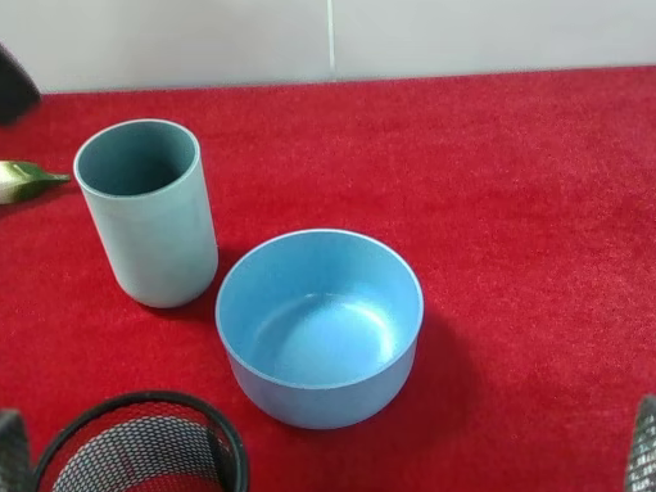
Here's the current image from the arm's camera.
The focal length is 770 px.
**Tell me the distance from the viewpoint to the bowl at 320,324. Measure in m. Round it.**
0.44 m

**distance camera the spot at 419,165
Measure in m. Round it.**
0.55 m

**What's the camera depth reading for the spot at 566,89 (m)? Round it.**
0.62 m

